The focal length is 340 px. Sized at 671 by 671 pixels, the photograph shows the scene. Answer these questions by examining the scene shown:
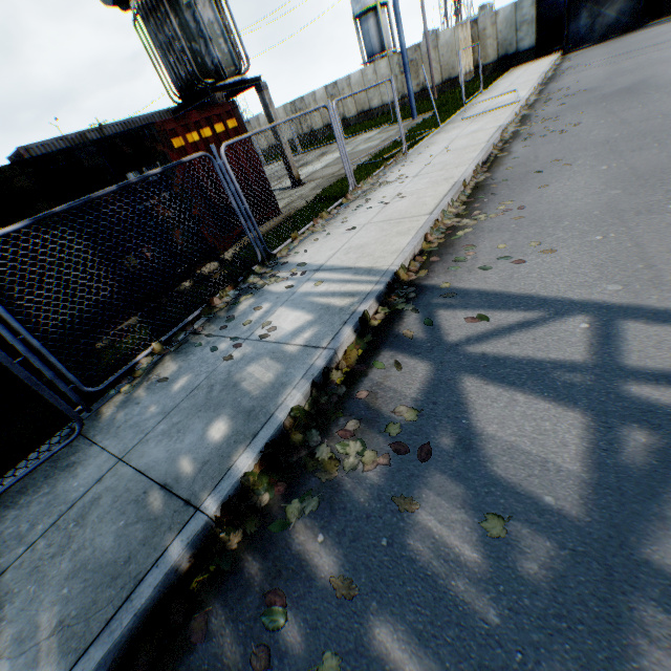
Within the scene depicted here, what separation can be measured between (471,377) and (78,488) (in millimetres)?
3853

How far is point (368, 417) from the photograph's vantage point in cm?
301

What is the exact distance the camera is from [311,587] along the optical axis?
6.82ft

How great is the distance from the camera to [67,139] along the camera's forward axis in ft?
69.5

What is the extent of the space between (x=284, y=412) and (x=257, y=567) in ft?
3.96

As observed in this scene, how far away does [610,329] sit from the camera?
2.92m

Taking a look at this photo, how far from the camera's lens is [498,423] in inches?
101

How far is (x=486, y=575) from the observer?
185 centimetres

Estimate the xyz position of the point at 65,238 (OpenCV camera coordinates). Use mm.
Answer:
(-4834, -1737, 6008)

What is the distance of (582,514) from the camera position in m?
1.93

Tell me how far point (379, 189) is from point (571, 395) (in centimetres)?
757

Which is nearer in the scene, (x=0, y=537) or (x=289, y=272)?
(x=0, y=537)

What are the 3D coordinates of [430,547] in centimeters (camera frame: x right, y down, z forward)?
(58, 129, 204)

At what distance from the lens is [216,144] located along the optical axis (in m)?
8.36

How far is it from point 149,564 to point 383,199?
765cm

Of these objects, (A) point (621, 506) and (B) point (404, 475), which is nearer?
(A) point (621, 506)

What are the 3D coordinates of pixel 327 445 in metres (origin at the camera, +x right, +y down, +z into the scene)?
(-0.07, 0.95, 2.92)

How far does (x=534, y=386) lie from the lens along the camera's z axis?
271 centimetres

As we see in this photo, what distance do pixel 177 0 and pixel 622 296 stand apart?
13.3m

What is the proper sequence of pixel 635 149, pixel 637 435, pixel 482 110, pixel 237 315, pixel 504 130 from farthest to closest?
pixel 482 110 > pixel 504 130 > pixel 635 149 > pixel 237 315 > pixel 637 435

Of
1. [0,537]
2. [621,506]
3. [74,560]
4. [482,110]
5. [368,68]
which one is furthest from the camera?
[368,68]

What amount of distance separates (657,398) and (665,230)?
2.65 meters

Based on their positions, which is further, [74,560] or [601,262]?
[601,262]
